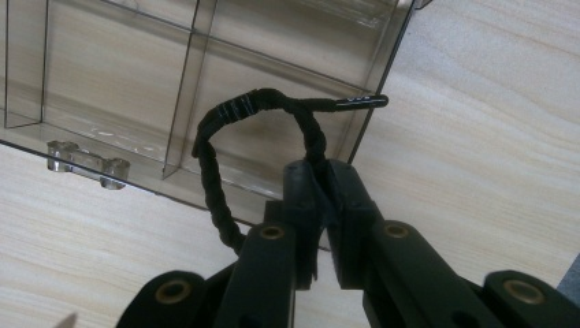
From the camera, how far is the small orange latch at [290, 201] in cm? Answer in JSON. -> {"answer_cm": null}
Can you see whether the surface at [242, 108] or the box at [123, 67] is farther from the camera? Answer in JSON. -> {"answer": "box at [123, 67]"}
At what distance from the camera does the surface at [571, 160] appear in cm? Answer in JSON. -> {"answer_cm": 14.1}
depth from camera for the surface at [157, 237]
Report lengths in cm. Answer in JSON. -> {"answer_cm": 16.4}
